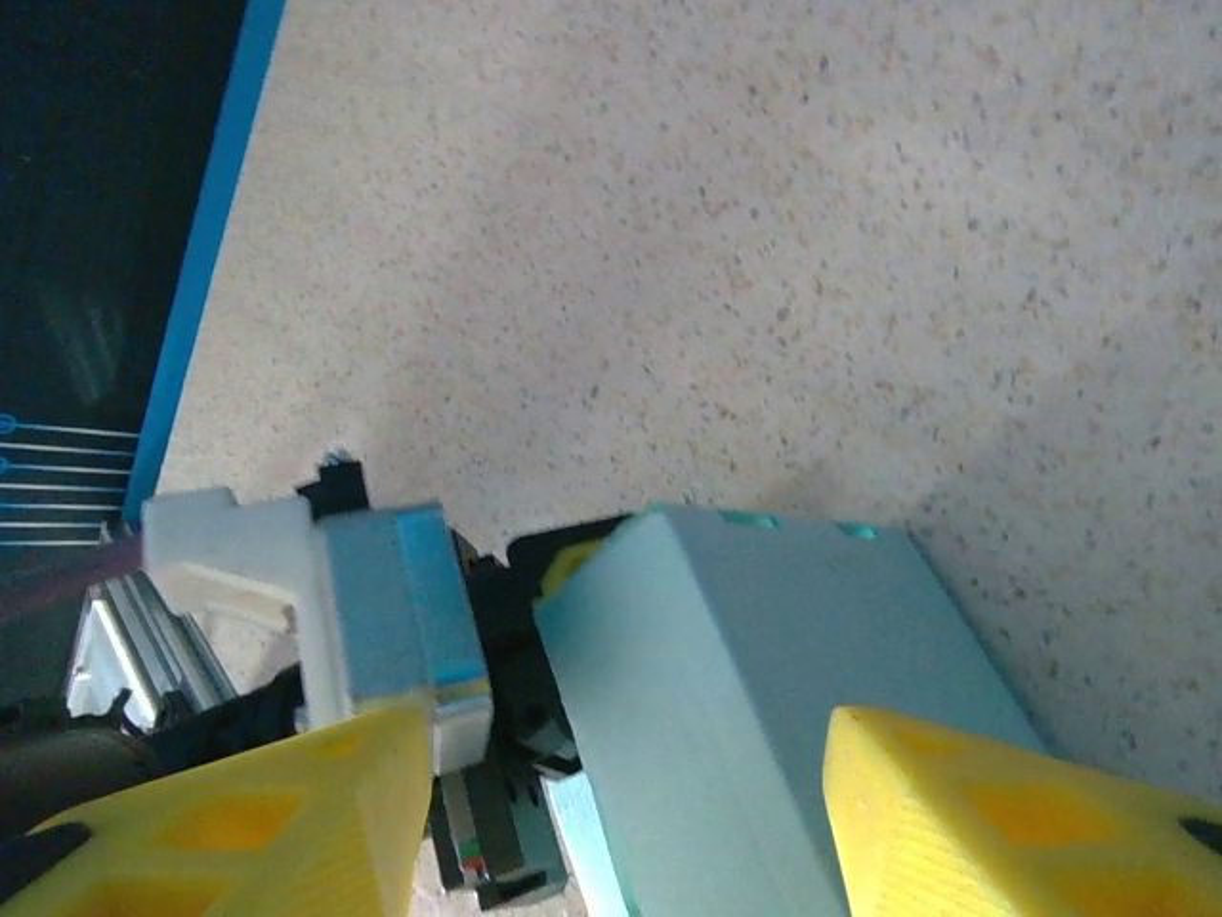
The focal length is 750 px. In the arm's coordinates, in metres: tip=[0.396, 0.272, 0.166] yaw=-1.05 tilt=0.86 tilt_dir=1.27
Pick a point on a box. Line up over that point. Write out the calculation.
Box: at (762, 707)
Where the gripper would land: (856, 671)
Gap right in the image ≈ -0.004 m
Gap up in the image ≈ -0.003 m
Image right, in the arm's axes = (cos(yaw), sin(yaw)) = (cos(-1.05), sin(-1.05)) = (0.498, -0.867)
Image up, in the arm's axes = (-sin(yaw), cos(yaw)) = (0.867, 0.498)
Move = gap right · image right + gap up · image up = -0.004 · (0.498, -0.867) + (-0.003) · (0.867, 0.498) = (-0.005, 0.002) m
Target = tip + move = (0.396, 0.272) + (-0.005, 0.002) = (0.391, 0.274) m
Length of the move = √((-0.005)² + 0.002²) = 0.005 m
Lined up before moving (within 0.02 m)? 0.005 < 0.02, so yes
